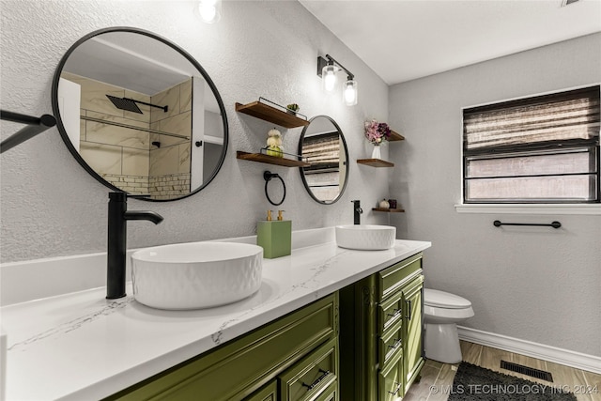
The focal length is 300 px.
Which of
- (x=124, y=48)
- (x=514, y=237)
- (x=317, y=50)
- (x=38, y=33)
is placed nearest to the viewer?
(x=38, y=33)

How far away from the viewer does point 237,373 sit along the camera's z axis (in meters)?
0.68

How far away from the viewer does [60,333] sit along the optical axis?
61 centimetres

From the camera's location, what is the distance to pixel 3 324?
679 mm

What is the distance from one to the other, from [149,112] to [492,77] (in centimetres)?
265

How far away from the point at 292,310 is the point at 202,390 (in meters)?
0.29

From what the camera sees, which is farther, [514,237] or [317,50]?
[514,237]

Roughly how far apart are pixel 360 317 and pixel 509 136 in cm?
213

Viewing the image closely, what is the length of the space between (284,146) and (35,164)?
1.09 metres

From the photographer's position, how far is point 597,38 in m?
2.08

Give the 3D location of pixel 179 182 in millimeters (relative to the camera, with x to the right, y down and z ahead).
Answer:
(-464, -69, 1144)

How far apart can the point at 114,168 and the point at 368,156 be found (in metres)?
1.97

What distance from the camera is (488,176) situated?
251cm

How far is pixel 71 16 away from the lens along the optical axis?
896mm

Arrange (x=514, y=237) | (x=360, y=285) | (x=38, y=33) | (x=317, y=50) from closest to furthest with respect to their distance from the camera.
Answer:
1. (x=38, y=33)
2. (x=360, y=285)
3. (x=317, y=50)
4. (x=514, y=237)

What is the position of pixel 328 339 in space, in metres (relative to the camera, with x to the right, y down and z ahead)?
(0.10, 0.48, 1.03)

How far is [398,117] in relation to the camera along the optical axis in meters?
2.90

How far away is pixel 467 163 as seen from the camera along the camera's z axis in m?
2.60

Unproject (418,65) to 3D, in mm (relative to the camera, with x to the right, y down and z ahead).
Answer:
(1019, -1169, 2572)

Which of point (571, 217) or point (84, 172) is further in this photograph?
point (571, 217)

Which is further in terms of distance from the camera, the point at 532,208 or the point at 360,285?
the point at 532,208

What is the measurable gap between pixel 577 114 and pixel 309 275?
96.0 inches

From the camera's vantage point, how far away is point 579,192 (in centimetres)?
216
